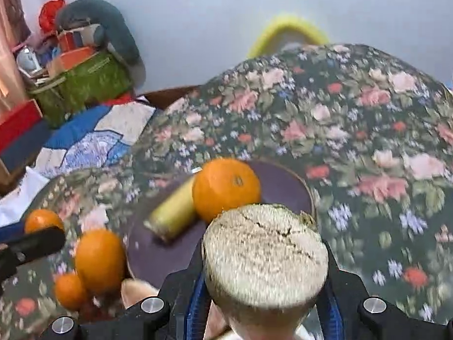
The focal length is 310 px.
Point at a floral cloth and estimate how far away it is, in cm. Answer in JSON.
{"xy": [417, 206], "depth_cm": 27.9}
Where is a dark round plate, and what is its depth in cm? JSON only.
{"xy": [152, 260], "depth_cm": 28.6}
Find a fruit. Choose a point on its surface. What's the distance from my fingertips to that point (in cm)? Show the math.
Where the fingertips would meet: pixel (262, 258), depth ≈ 12.9 cm
Fruit: pixel (226, 184), depth ≈ 27.4 cm
Ahead = object depth − fingertip depth = 27.4 − 12.9 = 14.5 cm
Right of the fingertips ≈ -3.2 cm
Down from the fingertips ≈ -2.8 cm
Straight-line distance = √(ahead² + right² + down²) = √(14.5² + (-3.2)² + (-2.8)²) = 15.1 cm
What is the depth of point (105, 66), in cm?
149.3
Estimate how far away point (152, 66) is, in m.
1.645
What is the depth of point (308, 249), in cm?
9.3
